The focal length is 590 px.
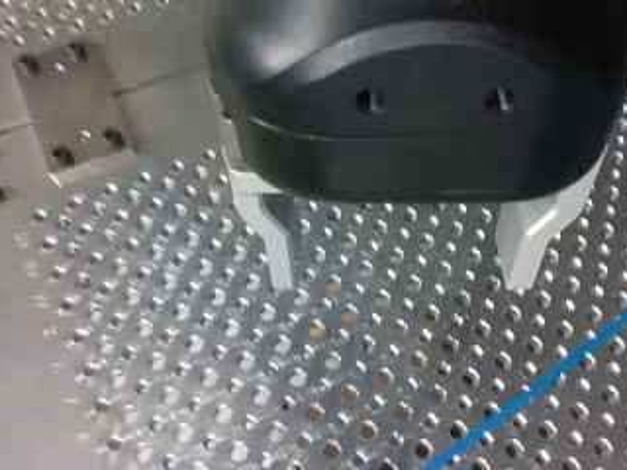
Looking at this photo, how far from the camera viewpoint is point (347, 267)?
33.2 cm

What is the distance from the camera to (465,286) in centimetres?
32.5

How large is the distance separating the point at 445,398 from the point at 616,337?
0.101m

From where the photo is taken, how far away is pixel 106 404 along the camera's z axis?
298 millimetres

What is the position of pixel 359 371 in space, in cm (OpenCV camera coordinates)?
(2.4, 7.1, 30.6)

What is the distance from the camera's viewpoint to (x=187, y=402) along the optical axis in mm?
297

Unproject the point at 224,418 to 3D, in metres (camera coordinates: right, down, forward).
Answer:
(-0.044, 0.090, 0.294)

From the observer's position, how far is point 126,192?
0.356 meters

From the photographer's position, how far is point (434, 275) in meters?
0.329

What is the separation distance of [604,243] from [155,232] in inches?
10.18

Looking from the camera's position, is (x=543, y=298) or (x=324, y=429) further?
(x=543, y=298)

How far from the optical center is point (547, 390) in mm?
297

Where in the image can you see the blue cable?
(600, 343)

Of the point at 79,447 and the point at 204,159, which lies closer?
the point at 79,447

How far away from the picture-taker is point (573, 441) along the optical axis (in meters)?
0.287

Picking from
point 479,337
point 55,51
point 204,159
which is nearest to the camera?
point 479,337

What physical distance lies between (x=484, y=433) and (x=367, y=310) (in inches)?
3.40

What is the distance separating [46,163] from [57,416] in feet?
0.496
